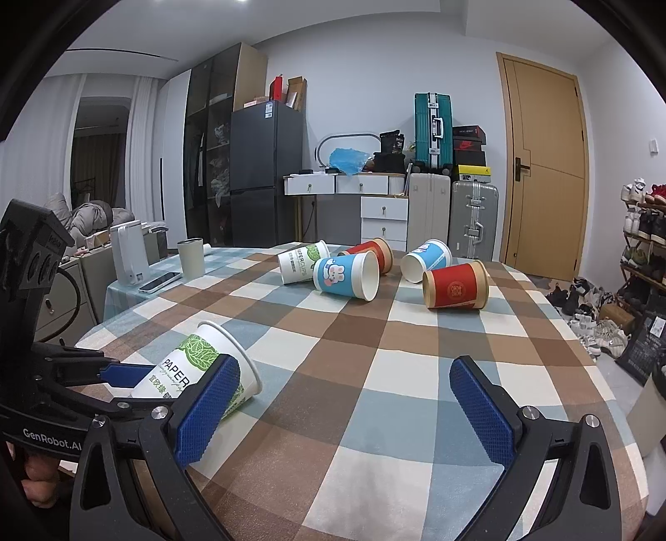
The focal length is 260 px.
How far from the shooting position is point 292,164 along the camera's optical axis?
232.4 centimetres

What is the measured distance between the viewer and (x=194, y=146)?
2.47 m

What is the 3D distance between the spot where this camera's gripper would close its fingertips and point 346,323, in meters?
0.20

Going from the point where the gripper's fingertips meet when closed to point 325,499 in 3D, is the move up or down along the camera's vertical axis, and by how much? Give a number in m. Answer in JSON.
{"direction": "down", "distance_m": 0.093}

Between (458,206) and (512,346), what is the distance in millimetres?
1674

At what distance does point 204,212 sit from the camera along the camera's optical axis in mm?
2808

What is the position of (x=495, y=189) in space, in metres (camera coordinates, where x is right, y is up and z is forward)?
(1.100, 0.714, 1.530)

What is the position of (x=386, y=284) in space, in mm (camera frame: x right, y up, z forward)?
(76, 6, 470)

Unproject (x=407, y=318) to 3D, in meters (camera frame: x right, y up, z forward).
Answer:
(0.087, -0.043, 0.348)

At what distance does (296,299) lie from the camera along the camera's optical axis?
0.40 meters

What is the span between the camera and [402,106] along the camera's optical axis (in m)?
2.02

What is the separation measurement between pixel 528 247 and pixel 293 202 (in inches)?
96.59

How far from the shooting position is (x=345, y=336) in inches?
11.99

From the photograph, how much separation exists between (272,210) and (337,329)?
215.9 cm

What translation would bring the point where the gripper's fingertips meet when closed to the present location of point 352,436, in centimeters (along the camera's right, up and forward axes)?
(0.5, -7.4, 3.8)

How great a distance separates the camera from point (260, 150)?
2055mm

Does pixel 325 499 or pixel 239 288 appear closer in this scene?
pixel 325 499

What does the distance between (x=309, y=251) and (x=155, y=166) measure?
12.978 feet

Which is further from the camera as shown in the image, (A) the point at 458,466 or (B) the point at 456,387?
(A) the point at 458,466

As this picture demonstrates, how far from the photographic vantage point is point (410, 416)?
0.608 ft

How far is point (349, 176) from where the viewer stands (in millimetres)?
1895

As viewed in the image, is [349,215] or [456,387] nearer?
[456,387]

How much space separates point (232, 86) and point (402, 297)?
3.02 metres

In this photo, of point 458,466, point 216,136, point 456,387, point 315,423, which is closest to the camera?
point 456,387

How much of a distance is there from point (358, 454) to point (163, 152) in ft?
13.44

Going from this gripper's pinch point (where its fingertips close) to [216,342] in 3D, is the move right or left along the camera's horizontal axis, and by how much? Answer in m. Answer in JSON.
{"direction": "left", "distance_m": 0.088}

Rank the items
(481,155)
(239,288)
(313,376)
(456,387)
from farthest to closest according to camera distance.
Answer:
(481,155) → (239,288) → (313,376) → (456,387)
